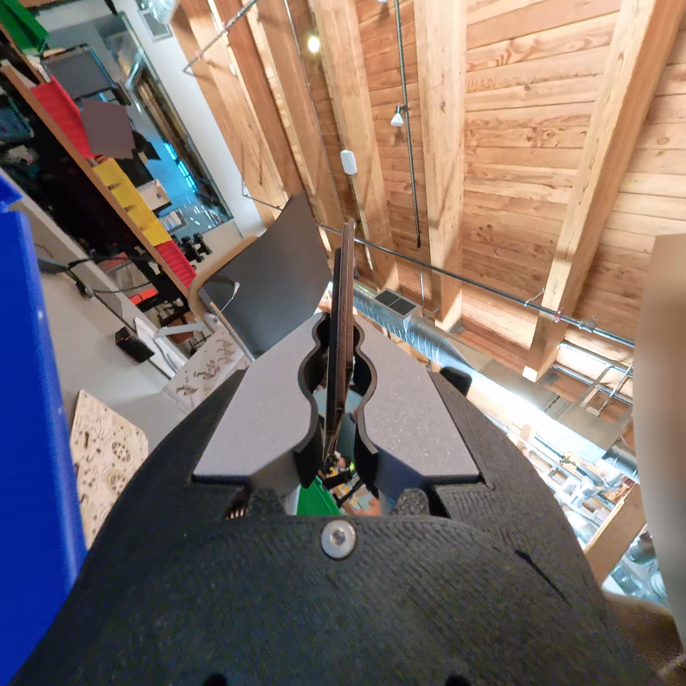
(1) Let me know the depth of the point at (97, 86). Measure in meters.
Solution: It's about 1.86 m away.
(2) Kindly provide the distance between the point at (55, 18) and the point at (601, 566). Measure in meters.
Solution: ~8.90 m
(3) Compared with the point at (79, 273), is the point at (55, 18) closer to the camera? Write 1 for yes and 0 for no.
Solution: 0
